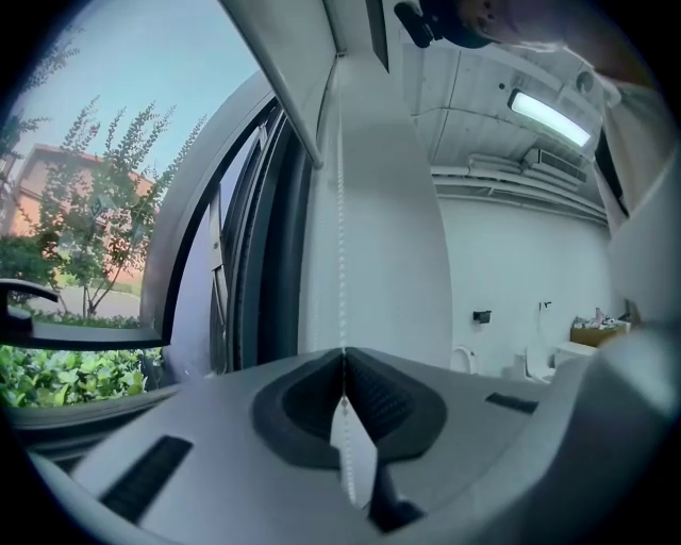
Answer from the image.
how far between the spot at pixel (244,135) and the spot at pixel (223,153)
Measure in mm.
70
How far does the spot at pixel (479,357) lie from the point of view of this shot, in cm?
133.2
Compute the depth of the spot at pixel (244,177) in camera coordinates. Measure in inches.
11.2
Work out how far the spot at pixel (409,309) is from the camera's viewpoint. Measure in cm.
21.3
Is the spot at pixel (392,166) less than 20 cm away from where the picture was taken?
no
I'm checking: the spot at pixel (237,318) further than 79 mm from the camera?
yes
